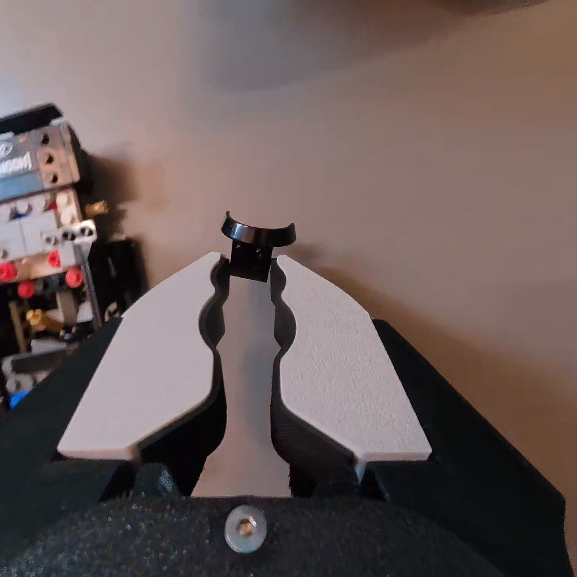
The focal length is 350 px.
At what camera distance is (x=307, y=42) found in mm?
158

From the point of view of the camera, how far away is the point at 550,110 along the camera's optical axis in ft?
0.527

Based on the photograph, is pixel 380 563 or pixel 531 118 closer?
pixel 380 563

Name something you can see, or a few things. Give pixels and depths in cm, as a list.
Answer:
- grey worktop (424, 183): 16.3 cm

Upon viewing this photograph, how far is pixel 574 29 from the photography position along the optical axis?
0.158 m

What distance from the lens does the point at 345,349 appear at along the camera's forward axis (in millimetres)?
87

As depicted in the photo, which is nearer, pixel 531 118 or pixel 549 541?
pixel 549 541

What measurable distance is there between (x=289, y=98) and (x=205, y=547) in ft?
0.543

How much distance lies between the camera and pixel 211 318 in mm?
96

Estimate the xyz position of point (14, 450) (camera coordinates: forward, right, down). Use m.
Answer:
(0.057, -0.048, 0.028)

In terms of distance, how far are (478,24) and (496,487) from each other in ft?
0.586

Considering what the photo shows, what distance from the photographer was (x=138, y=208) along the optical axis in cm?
16.2

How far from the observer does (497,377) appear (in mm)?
168

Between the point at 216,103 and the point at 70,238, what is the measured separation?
89 mm

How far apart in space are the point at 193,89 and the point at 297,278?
0.364ft

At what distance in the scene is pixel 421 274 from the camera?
165 millimetres

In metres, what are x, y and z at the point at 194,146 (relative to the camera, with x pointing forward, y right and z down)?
(0.160, -0.045, -0.067)
